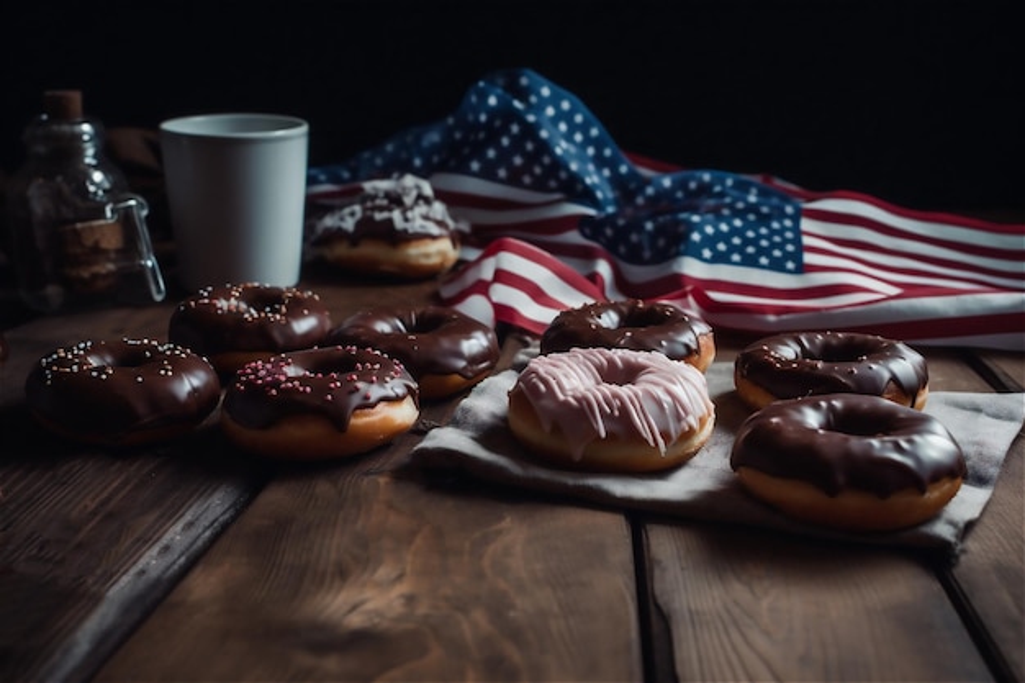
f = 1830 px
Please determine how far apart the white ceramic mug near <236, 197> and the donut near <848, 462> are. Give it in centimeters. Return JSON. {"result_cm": 44}
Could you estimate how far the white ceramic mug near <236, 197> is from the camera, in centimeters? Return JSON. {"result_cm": 101}
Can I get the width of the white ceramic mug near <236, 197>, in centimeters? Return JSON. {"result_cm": 8}
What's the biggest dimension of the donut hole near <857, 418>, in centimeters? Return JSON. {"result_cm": 4}
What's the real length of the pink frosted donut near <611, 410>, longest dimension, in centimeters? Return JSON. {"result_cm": 9}
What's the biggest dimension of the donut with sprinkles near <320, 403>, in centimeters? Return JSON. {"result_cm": 8}
